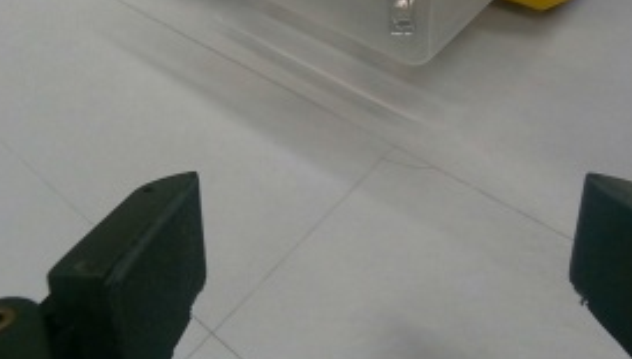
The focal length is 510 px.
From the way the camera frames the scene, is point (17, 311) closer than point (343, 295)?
Yes

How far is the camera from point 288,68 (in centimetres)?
22.8

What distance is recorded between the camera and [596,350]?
0.141m

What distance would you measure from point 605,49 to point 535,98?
0.151ft

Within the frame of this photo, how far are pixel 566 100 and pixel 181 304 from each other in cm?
17.6

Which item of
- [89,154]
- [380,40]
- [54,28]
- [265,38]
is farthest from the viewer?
[54,28]

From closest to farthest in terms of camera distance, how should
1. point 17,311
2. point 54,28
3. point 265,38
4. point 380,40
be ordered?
point 17,311 → point 380,40 → point 265,38 → point 54,28

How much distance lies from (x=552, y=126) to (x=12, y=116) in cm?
22.8

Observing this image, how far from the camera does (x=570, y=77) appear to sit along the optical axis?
0.207m

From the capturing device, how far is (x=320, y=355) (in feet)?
0.488

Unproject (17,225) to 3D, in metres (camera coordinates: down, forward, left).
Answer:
(0.017, 0.190, 0.109)

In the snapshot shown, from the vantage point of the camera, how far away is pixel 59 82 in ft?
0.783

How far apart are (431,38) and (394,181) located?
5.3 centimetres

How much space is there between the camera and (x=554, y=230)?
0.165m

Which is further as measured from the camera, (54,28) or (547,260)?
(54,28)

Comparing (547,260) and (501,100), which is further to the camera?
(501,100)

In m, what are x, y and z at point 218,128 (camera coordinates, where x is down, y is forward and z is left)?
(-0.021, 0.209, 0.040)

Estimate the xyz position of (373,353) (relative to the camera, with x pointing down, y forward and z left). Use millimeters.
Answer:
(51, 148, -17)

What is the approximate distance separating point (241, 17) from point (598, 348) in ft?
0.691

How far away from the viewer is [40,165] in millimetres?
207

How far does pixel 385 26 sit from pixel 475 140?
2.18 inches

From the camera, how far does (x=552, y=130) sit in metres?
0.191

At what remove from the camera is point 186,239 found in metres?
0.089
